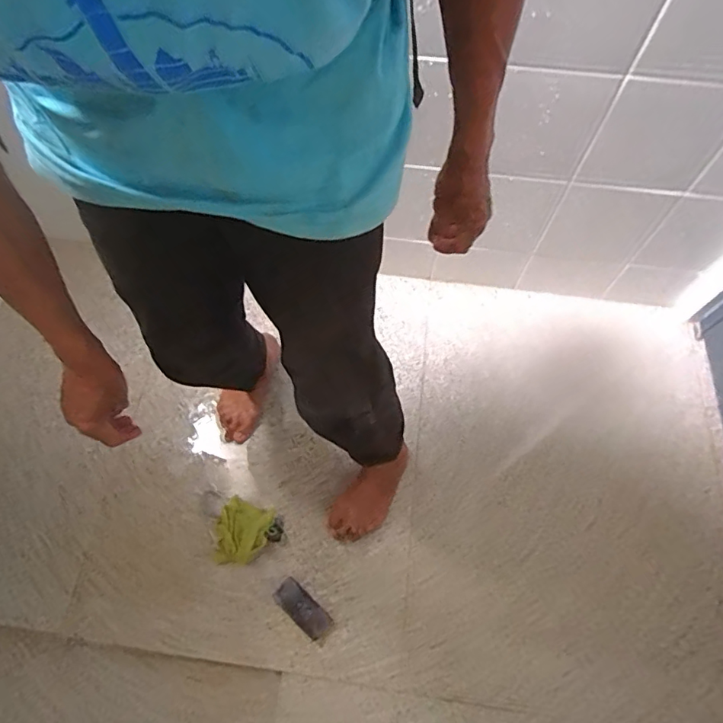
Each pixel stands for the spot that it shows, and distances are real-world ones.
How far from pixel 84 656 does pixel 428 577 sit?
0.63 metres

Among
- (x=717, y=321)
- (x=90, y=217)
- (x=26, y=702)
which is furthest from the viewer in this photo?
(x=717, y=321)

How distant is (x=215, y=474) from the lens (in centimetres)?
100.3

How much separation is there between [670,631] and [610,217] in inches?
30.13

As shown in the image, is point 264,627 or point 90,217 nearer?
point 90,217

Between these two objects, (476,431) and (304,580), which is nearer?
(304,580)

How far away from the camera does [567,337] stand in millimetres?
1196

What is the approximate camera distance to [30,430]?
1038 mm

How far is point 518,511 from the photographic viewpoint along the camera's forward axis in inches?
38.59

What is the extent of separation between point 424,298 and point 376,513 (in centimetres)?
52.2

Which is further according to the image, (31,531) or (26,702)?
(31,531)

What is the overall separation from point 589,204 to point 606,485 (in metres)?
0.55

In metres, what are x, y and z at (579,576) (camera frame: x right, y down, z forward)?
(0.395, 0.391, 0.927)

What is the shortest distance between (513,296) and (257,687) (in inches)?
38.14

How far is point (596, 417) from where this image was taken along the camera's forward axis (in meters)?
1.09

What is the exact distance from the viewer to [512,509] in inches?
38.68

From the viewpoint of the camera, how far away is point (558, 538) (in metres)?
0.96

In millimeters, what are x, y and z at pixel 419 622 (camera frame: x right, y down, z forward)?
(101, 461, 890)

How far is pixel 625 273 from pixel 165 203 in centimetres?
101.7

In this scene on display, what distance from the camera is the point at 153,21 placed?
21.5 centimetres

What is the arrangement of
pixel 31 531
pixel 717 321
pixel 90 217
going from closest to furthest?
1. pixel 90 217
2. pixel 31 531
3. pixel 717 321

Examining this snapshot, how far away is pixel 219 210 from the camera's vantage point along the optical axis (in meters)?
0.43

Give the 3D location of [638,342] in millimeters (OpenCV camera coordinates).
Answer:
(641, -44, 1189)
